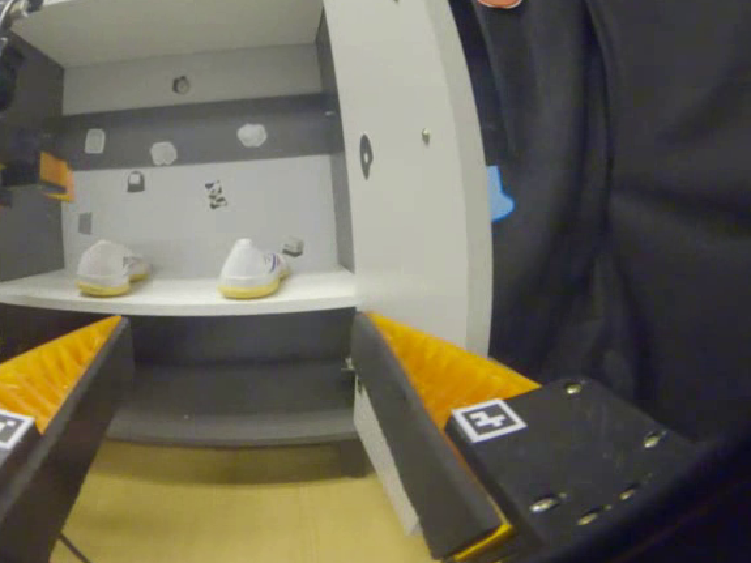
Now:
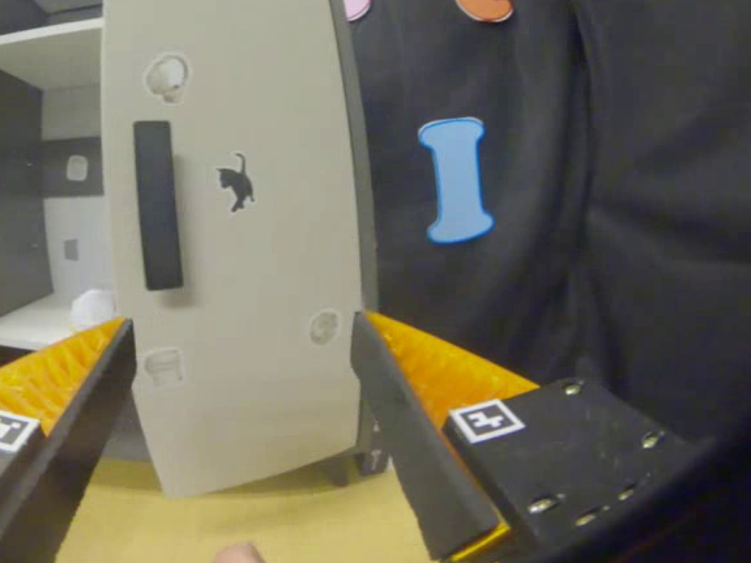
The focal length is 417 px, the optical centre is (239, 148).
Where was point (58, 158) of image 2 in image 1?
[77, 132]
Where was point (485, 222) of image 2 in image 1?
[506, 205]
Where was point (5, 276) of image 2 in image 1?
[16, 248]
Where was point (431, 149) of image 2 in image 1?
hidden
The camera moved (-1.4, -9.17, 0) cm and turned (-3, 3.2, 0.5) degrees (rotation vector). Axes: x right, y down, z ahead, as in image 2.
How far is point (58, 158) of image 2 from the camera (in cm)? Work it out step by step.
In image 1: (77, 132)
Lens distortion: too large to triangulate
Estimated depth ≈ 72.0 cm
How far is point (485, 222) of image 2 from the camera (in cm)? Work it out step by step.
In image 1: (506, 205)
Lens distortion: too large to triangulate
Estimated depth ≈ 83.2 cm
